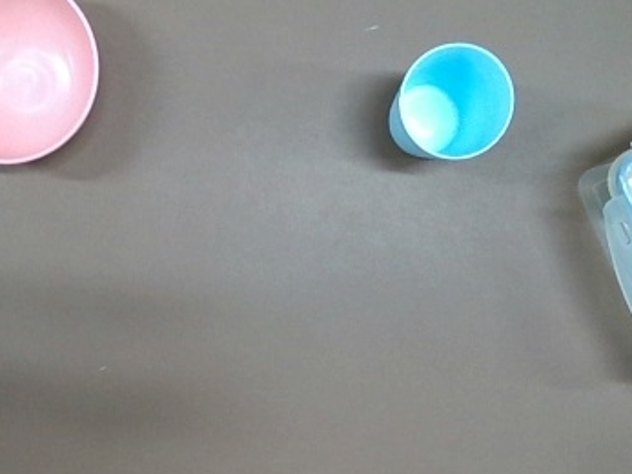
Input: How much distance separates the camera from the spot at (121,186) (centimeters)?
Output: 54 centimeters
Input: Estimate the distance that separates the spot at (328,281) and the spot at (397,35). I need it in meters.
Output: 0.19 meters
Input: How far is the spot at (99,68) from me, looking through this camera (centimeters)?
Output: 54 centimeters
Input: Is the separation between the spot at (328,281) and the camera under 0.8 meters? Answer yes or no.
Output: yes
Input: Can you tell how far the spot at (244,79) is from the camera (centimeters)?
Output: 55 centimeters
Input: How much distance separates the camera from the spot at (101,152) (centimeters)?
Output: 54 centimeters
